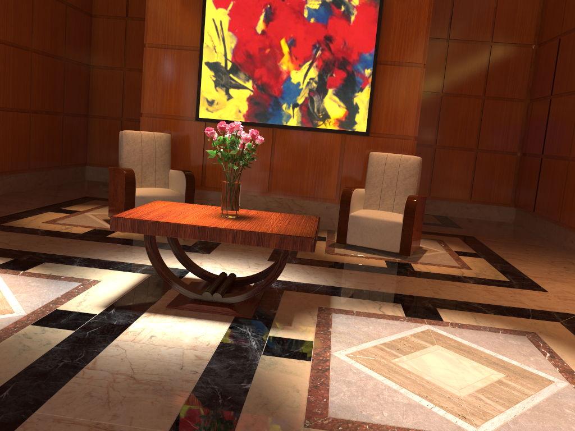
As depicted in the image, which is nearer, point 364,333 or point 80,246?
point 364,333

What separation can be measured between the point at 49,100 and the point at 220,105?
2.97m

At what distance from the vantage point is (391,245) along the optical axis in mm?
4719

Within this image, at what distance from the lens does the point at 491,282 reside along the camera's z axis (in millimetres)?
4143

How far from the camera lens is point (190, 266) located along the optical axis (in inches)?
131

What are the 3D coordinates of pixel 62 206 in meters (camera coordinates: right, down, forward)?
(-2.65, 0.13, 5.86)

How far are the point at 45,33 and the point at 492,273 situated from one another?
6385 millimetres

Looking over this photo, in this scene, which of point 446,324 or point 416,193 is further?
point 416,193

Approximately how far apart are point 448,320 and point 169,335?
68.4 inches

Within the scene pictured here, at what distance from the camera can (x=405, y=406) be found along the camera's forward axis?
6.82ft

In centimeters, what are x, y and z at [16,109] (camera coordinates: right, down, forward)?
(-349, -111, 640)

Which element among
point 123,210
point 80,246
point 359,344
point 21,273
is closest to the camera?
point 359,344

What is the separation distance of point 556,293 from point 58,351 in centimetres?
364

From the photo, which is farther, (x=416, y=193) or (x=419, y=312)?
(x=416, y=193)

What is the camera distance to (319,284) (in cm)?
366

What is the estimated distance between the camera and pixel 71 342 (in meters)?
2.39

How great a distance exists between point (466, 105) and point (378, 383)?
6.21 meters

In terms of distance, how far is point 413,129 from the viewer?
5575 mm

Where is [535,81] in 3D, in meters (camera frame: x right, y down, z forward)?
(3.64, -1.68, 7.30)

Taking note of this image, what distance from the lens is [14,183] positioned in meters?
6.54

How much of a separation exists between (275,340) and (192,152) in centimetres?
364

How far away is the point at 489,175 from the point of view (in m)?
7.66

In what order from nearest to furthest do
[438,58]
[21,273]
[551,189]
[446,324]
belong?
[446,324] → [21,273] → [551,189] → [438,58]
